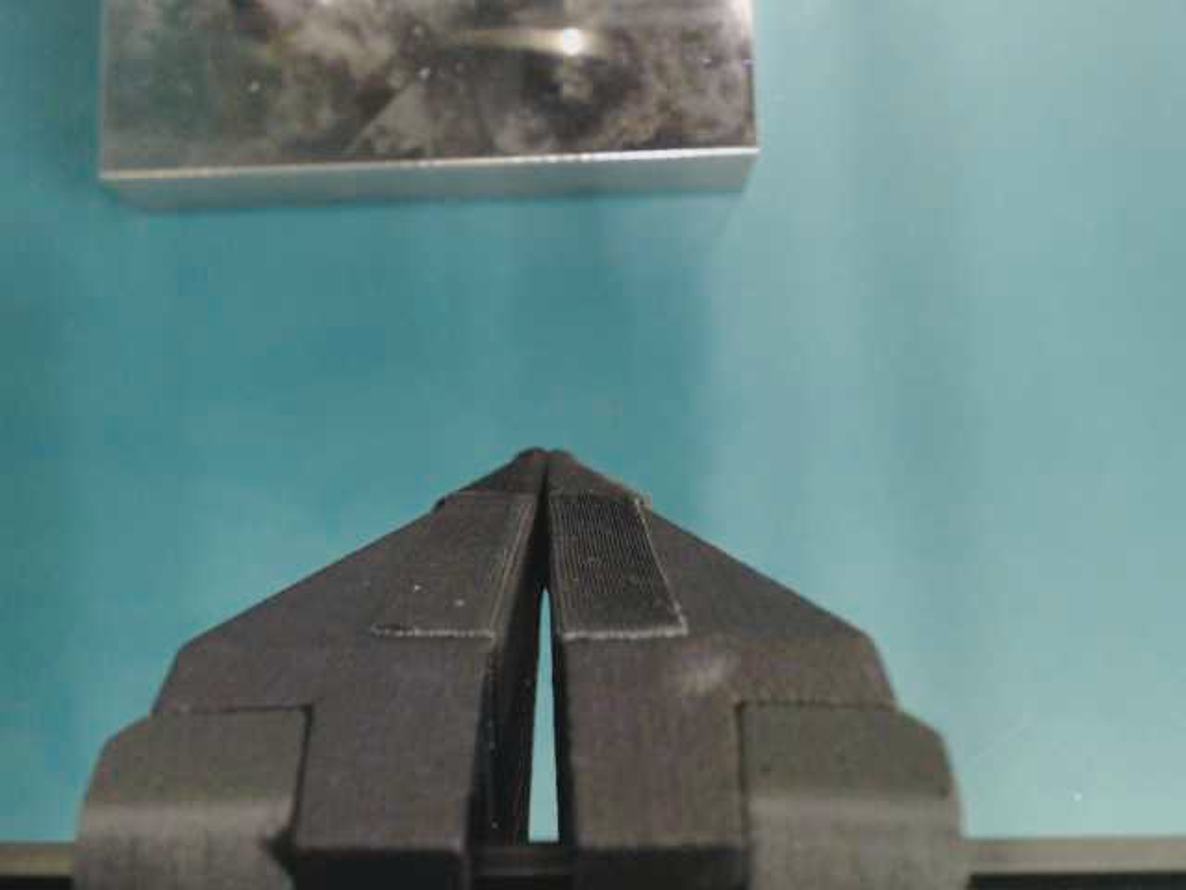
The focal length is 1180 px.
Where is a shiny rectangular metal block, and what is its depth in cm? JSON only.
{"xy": [236, 101], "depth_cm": 26.5}
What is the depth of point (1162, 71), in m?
0.285
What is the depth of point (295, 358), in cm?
27.9
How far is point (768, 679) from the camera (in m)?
0.087
